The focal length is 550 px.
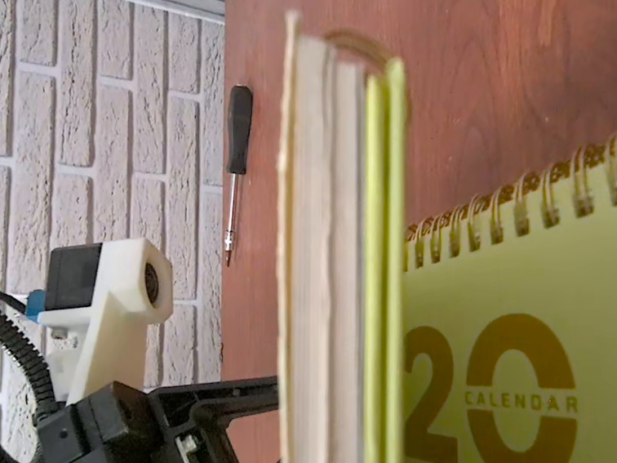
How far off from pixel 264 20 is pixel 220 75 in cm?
29.0

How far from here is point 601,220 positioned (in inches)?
3.76

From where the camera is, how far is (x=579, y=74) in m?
0.19

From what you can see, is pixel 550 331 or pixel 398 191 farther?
pixel 550 331

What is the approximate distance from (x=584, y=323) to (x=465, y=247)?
3.8cm

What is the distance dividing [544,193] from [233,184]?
1.782 ft

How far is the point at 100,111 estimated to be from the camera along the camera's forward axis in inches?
30.73

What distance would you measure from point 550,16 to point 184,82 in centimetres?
69.0

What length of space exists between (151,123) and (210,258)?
0.616 ft

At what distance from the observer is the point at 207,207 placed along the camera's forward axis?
31.64 inches

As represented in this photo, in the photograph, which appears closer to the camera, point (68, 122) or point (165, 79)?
point (68, 122)

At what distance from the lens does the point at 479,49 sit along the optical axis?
0.790 feet

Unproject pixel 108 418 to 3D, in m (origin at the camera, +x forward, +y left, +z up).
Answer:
(0.184, 0.067, -0.060)

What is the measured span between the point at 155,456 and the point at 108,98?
2.189 ft

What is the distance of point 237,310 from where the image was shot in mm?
592

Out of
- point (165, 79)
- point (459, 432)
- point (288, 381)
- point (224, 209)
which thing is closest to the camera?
point (288, 381)

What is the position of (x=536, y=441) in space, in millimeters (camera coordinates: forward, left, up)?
(103, -46, -39)

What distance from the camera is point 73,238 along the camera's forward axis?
729 millimetres

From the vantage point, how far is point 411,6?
298 mm

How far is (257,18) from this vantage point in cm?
59.7

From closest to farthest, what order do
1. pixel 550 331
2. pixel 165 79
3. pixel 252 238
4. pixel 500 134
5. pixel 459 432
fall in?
1. pixel 550 331
2. pixel 459 432
3. pixel 500 134
4. pixel 252 238
5. pixel 165 79

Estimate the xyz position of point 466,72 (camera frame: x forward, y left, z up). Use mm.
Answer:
(247, -69, 63)
